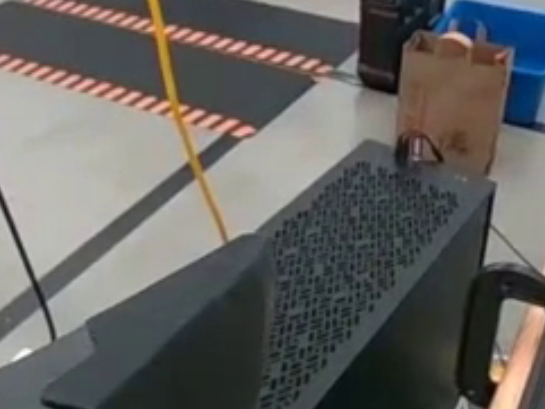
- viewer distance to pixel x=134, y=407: 0.069 m.
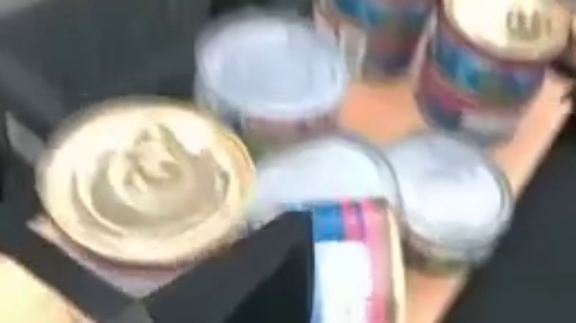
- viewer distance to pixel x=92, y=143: 0.330 m.
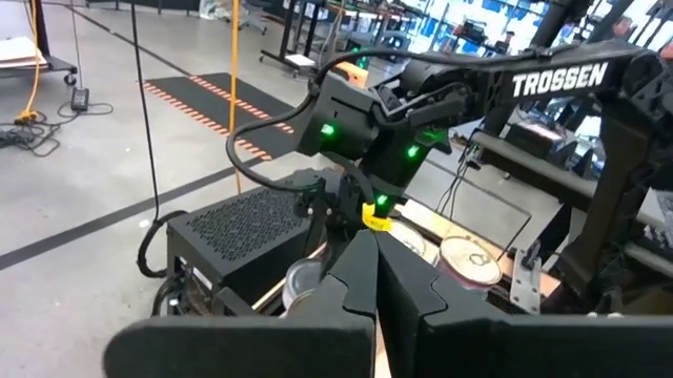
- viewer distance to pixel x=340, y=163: 0.339 m.
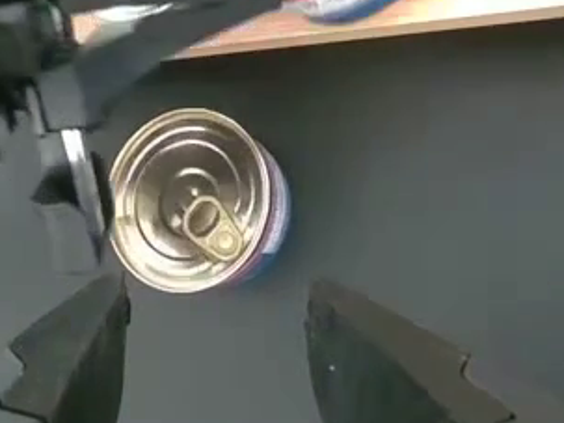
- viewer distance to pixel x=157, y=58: 0.208 m.
